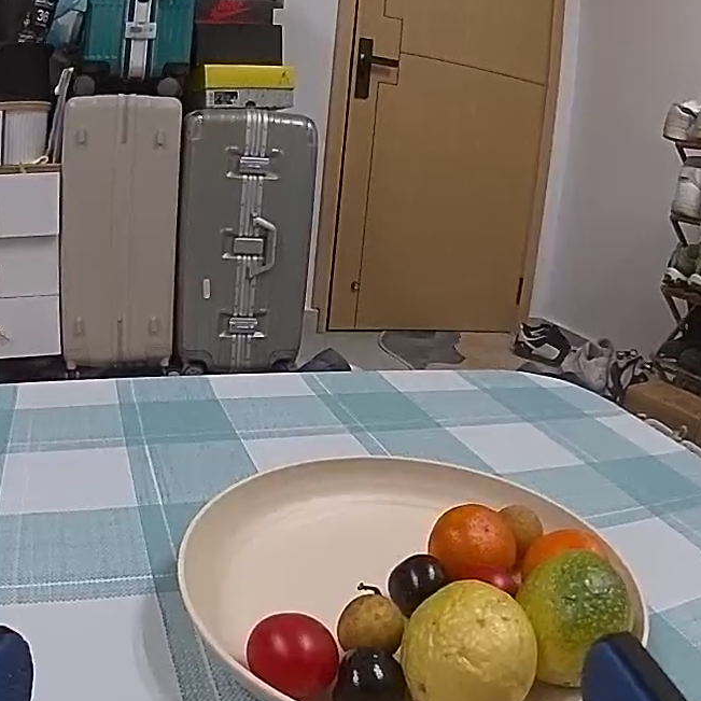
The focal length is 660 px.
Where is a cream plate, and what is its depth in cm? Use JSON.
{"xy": [297, 535], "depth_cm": 31.6}
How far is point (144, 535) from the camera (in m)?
0.316
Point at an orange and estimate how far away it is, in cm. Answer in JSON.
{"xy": [471, 540], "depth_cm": 27.2}
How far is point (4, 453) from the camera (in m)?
0.378
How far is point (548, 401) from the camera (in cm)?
55.4
